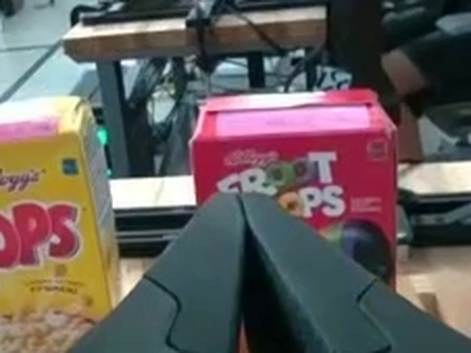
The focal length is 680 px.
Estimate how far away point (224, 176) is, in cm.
24.5
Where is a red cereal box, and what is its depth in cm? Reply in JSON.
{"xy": [296, 147], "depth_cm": 24.0}
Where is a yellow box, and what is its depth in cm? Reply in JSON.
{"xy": [9, 182], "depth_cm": 27.5}
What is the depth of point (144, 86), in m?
2.127
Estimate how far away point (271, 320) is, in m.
0.080
